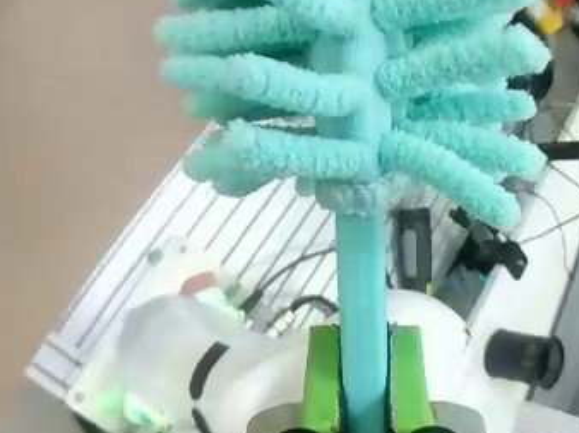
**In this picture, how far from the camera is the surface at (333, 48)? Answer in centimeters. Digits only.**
10.2

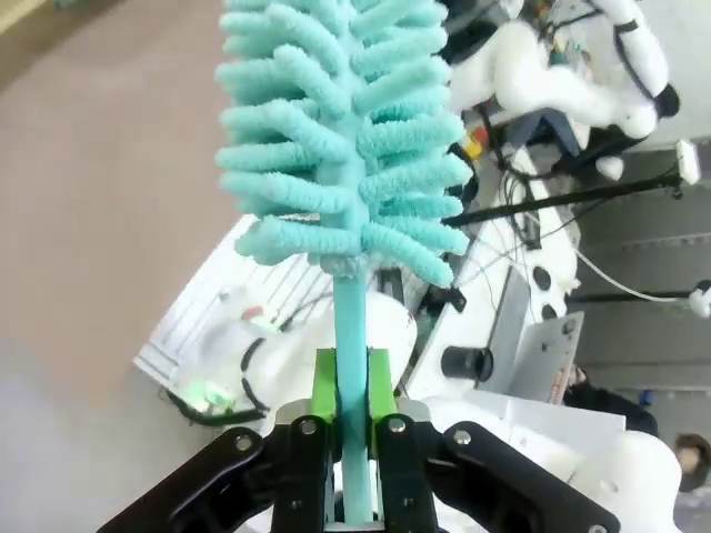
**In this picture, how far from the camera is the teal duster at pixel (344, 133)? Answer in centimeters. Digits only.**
10.1

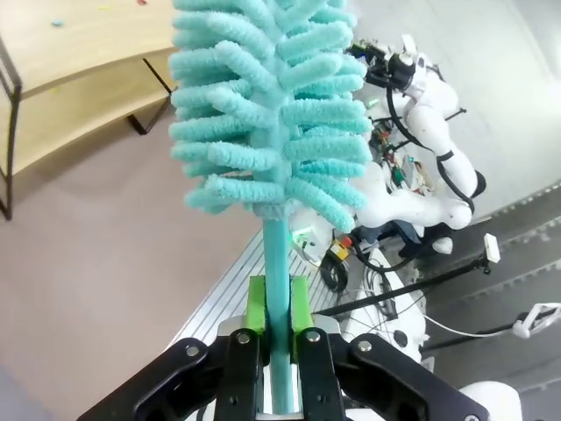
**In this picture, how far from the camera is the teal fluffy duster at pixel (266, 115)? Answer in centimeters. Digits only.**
9.9

